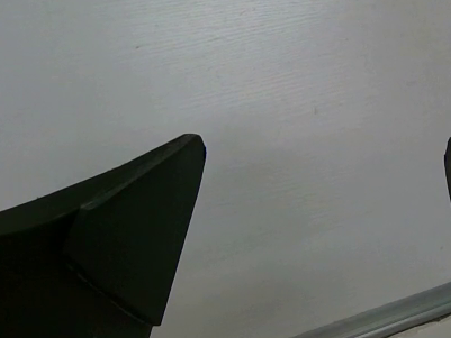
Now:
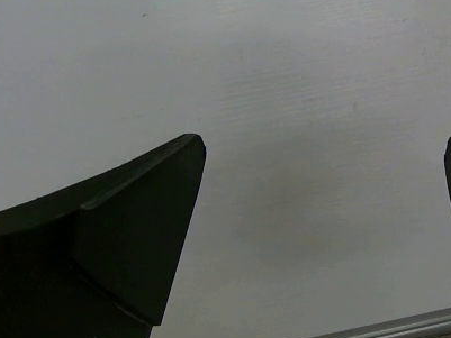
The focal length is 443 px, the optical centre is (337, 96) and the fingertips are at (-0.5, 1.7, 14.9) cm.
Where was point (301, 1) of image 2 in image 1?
[264, 30]
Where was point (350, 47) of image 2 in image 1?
[306, 63]
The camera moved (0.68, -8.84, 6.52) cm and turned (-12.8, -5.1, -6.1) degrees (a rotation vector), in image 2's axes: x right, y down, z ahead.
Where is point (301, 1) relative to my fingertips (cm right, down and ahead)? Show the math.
Same point in image 1: (264, 30)
Lens distortion: small
Corrected for the turn = (264, 30) rotated by (12.8, 5.1, 6.1) degrees = (314, -81)
Shift in y = -81 - 1 = -82 px
Pixels from centre = -81 - 96 = -177 px
Depth = (focal length * move down - pixels from centre * move ahead) / shift = (443 * (-8.84) - (-177) * 6.52) / (-82) = (-3916.12 - (-1154.04)) / (-82) = -2762.08 / (-82) = 33.7 cm
Right of the camera = (x - centre x) * depth / focal length = (301 - 337) * 33.7 / 443 = -2.7 cm
Down from the camera = (y - centre y) * depth / focal length = (1 - 96) * 33.7 / 443 = -7.2 cm
Offset = (right, down, depth) - fingertips = (-2.7, -7.2, 33.7) - (-0.5, 1.7, 14.9) = (-2.2, -8.9, 18.8) cm
Between the fingers? no
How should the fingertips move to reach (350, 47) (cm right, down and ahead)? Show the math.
Same point in image 1: (306, 63)
Lens distortion: small
Corrected for the turn = (306, 63) rotated by (12.8, 5.1, 6.1) degrees = (354, -41)
Shift in y = -41 - 47 = -88 px
Pixels from centre = -41 - 96 = -137 px
Depth = (focal length * move down - pixels from centre * move ahead) / shift = (443 * (-8.84) - (-137) * 6.52) / (-88) = (-3916.12 - (-893.24)) / (-88) = -3022.88 / (-88) = 34.4 cm
Right of the camera = (x - centre x) * depth / focal length = (350 - 337) * 34.4 / 443 = 1.0 cm
Down from the camera = (y - centre y) * depth / focal length = (47 - 96) * 34.4 / 443 = -3.8 cm
Offset = (right, down, depth) - fingertips = (1.0, -3.8, 34.4) - (-0.5, 1.7, 14.9) = (1.5, -5.5, 19.5) cm
Between the fingers? no
